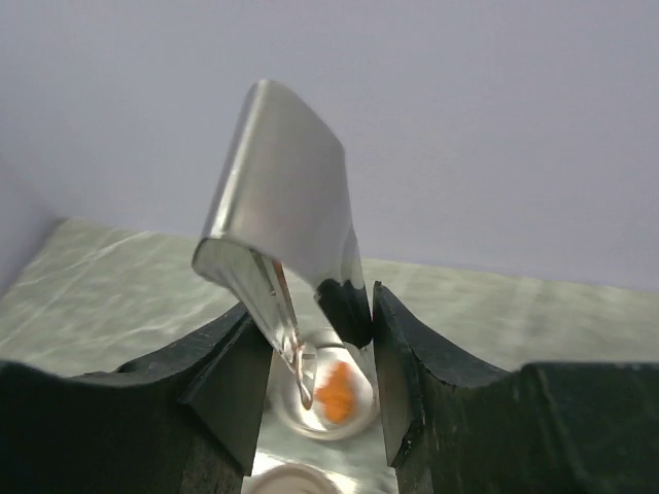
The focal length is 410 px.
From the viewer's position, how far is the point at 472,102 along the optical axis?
13.54 inches

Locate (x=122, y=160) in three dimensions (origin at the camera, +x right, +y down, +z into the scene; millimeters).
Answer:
(-300, -118, 560)

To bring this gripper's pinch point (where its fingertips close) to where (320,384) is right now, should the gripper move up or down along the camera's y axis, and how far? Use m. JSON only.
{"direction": "down", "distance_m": 0.133}

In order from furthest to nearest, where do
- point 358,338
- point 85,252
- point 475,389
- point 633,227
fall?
point 85,252
point 633,227
point 358,338
point 475,389

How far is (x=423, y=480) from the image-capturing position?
2.80 inches

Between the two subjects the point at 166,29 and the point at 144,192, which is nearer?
the point at 166,29

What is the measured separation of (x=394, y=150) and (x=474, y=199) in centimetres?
10.2

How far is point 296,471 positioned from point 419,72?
15.66 inches

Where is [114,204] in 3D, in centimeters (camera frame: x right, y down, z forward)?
(-36.6, -6.7, 66.2)

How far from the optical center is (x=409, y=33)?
0.312 meters

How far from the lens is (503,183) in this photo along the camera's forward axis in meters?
0.405

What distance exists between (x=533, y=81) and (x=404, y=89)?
0.103 meters

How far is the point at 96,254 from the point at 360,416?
0.509 meters

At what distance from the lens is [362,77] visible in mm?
355

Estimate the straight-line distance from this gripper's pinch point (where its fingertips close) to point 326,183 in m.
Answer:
0.058

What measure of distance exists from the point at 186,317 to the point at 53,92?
0.326 m

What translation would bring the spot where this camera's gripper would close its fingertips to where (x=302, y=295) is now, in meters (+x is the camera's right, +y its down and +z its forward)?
(-0.041, 0.050, 0.394)

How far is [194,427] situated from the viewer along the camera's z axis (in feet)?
0.222

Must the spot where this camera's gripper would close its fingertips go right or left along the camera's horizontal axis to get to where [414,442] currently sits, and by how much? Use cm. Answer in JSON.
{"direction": "right", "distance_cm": 1.9}

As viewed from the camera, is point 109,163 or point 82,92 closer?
point 82,92

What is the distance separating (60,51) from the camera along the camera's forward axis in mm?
434

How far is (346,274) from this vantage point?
116mm

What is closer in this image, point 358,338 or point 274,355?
point 358,338

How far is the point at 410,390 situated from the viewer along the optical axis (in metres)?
0.070

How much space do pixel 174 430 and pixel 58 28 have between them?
50.0 cm

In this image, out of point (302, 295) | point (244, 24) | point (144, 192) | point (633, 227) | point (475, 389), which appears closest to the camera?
point (475, 389)

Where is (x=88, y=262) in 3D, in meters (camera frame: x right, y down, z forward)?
(-0.400, 0.029, 0.645)
